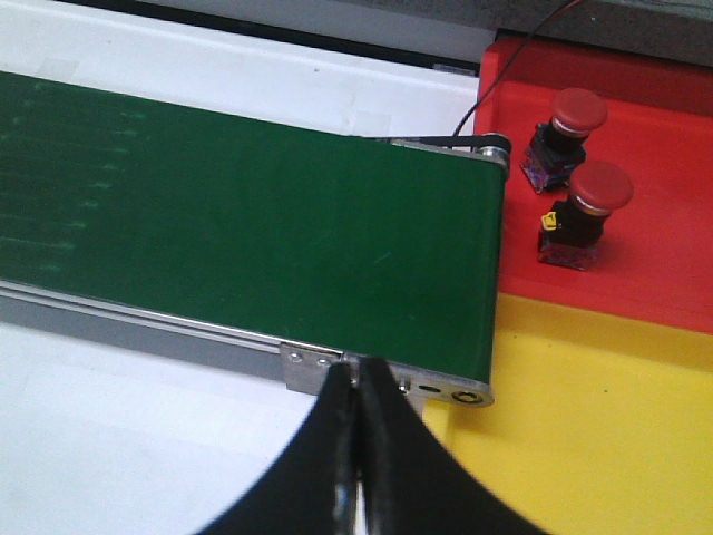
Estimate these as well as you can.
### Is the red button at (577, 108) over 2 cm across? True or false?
True

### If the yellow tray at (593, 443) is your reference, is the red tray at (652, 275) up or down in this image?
Up

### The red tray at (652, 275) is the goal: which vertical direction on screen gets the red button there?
Down

